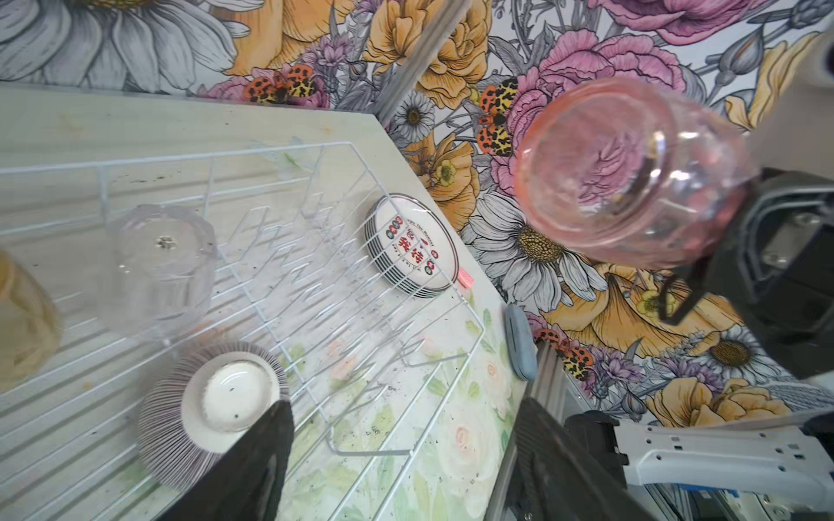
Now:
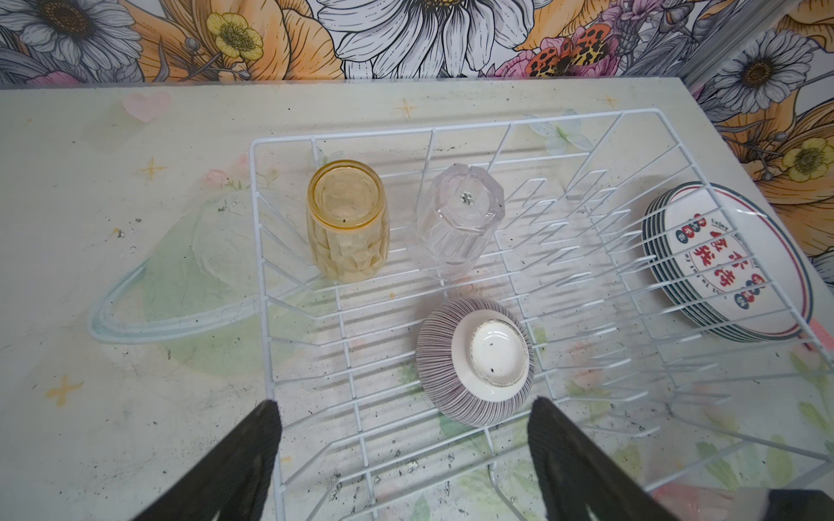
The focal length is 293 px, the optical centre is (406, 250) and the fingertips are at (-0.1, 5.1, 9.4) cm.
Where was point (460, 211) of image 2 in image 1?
[156, 260]
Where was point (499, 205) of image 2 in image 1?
[209, 243]
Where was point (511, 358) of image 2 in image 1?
[257, 393]
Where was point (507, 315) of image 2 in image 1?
[249, 350]
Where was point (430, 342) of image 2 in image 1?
[156, 421]
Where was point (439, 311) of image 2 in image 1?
[164, 379]
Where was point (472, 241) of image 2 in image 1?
[186, 288]
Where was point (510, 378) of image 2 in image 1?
[257, 413]
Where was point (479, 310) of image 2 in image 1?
[213, 358]
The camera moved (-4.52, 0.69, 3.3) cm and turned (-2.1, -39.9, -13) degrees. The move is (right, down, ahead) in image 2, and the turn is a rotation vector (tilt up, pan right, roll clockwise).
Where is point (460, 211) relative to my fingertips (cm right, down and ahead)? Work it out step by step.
In image 1: (156, 260)
Lens distortion: small
Without the rotation = (156, 260) rotated by (2.1, 39.9, 13) degrees = (406, 225)
Disparity in x = 406 − 460 = -54 px
Pixels from centre = 406 − 406 = 0 px
Depth = (focal length × move right − pixels from centre × move ahead) ÷ disparity = (293 × (-4.52) − 0 × 3.3) ÷ (-54) = (-1324.36 − 0) ÷ (-54) = -1324.36 ÷ (-54) = 24.5 cm
Right of the camera = (x − centre x) × depth ÷ focal length = (460 − 406) × 24.5 ÷ 293 = 4.5 cm
Down from the camera = (y − centre y) × depth ÷ focal length = (211 − 250) × 24.5 ÷ 293 = -3.3 cm
Offset = (right, down, depth) − fingertips = (4.5, -3.3, 24.5) − (-0.1, 5.1, 9.4) = (4.6, -8.4, 15.1) cm
Would the fingertips close on that exact spot? no
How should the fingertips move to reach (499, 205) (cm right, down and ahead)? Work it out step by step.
In image 1: (209, 243)
Lens distortion: small
Without the rotation = (209, 243) rotated by (2.1, 39.9, 13) degrees = (442, 218)
Disparity in x = 442 − 499 = -57 px
Pixels from centre = 442 − 406 = 36 px
Depth = (focal length × move right − pixels from centre × move ahead) ÷ disparity = (293 × (-4.52) − 36 × 3.3) ÷ (-57) = (-1324.36 − 118.8) ÷ (-57) = -1443.16 ÷ (-57) = 25.3 cm
Right of the camera ≈ 8.0 cm
Down from the camera ≈ -3.7 cm
Offset = (right, down, depth) − fingertips = (8.0, -3.7, 25.3) − (-0.1, 5.1, 9.4) = (8.1, -8.8, 15.9) cm
Would the fingertips close on that exact spot? no
